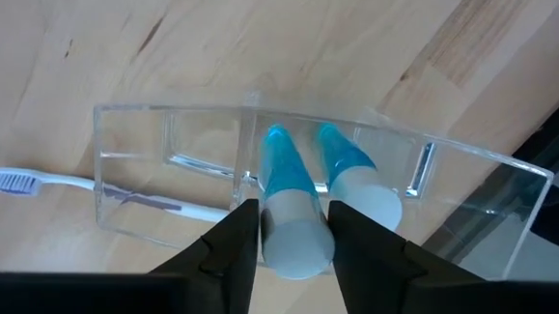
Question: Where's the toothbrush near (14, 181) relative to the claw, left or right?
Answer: left

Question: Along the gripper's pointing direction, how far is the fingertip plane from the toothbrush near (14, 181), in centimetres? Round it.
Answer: approx. 8 centimetres

